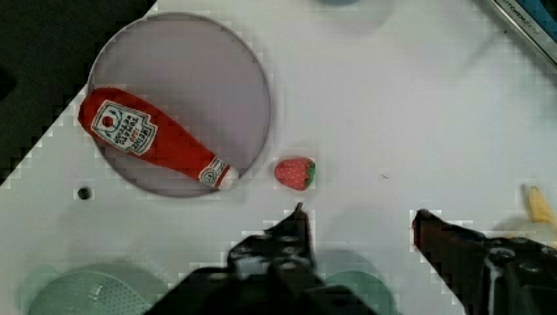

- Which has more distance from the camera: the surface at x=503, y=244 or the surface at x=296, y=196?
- the surface at x=296, y=196
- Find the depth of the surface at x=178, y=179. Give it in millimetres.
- 550 mm
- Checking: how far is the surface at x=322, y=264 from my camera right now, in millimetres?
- 551 mm
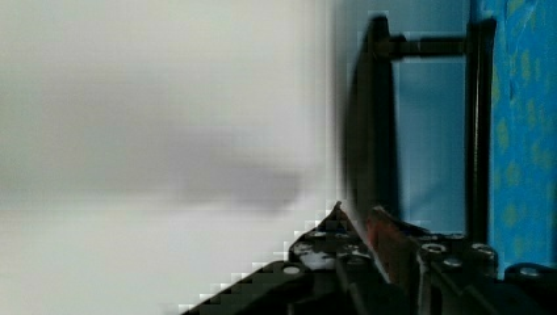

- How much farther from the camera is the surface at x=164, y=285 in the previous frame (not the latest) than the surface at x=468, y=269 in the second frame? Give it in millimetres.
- 436 mm
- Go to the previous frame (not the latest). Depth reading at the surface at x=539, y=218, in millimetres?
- 556 mm
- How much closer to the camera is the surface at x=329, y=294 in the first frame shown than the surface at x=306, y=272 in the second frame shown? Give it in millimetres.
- 28 mm
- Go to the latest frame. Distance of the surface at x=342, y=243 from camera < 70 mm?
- no
